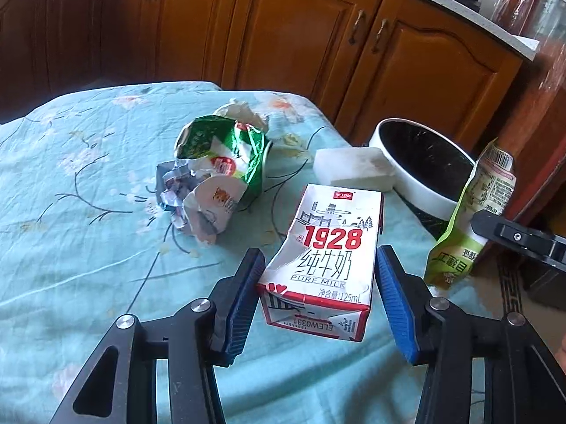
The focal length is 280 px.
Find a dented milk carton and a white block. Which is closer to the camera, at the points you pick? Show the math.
Dented milk carton: at (323, 257), depth ≈ 11.4 cm
White block: at (354, 167), depth ≈ 30.9 cm
Compare the depths: 11.4 < 30.9
Closer: dented milk carton
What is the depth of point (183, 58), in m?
1.009
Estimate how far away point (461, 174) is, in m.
0.476
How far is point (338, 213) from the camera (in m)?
0.137
